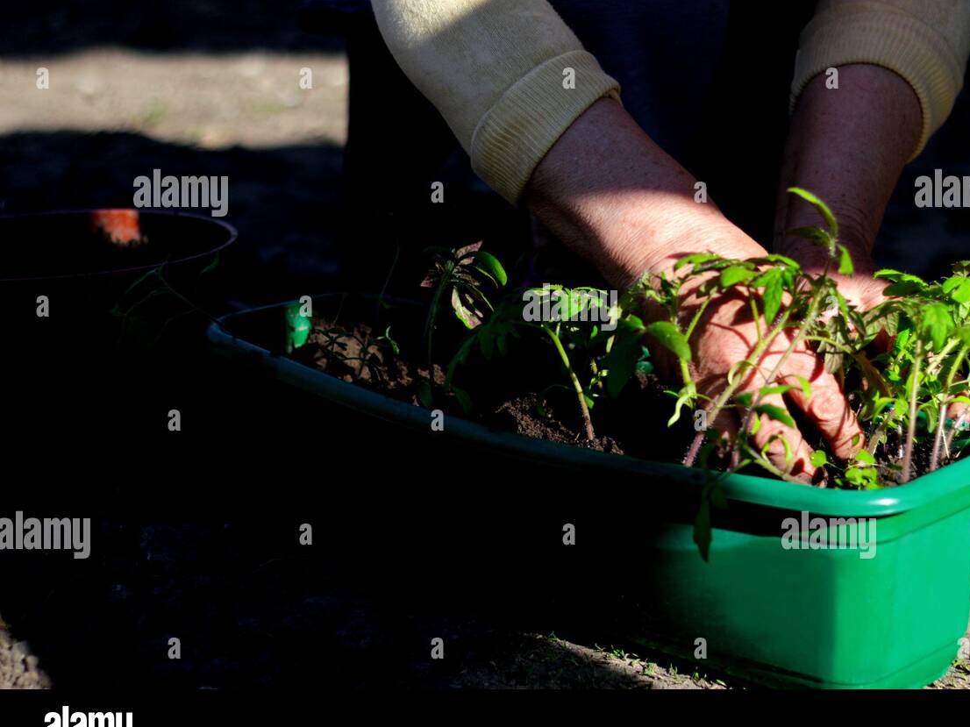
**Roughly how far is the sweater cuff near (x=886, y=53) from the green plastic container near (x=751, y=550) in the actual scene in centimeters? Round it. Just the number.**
38

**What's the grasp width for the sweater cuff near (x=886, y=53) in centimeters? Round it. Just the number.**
11

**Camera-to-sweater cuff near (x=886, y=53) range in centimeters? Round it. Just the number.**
118

